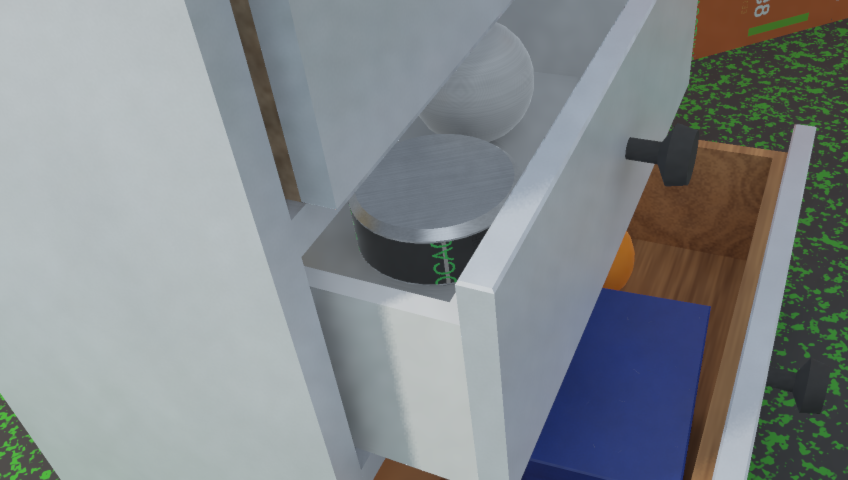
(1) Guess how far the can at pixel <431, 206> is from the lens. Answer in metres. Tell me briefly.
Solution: 0.372 meters.
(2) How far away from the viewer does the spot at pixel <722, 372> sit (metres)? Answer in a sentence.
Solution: It's 0.374 meters away.
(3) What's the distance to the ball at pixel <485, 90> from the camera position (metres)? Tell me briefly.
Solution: About 0.422 meters.
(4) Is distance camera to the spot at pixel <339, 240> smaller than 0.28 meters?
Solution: Nope.
